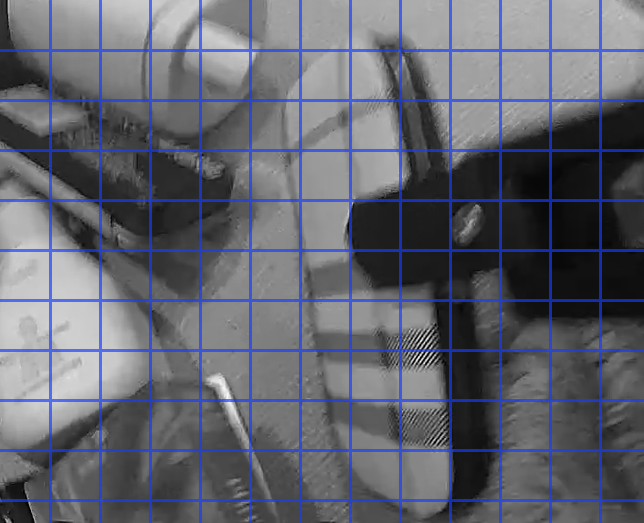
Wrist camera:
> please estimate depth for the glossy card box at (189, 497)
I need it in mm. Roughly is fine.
113
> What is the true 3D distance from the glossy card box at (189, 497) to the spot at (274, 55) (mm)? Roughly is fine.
149
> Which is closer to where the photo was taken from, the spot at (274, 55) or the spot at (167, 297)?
spot at (167, 297)
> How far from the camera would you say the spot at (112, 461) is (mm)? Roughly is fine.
121
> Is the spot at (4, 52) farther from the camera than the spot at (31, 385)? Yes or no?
yes
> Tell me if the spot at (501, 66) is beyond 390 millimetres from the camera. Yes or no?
no
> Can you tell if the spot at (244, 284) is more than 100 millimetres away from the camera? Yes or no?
yes
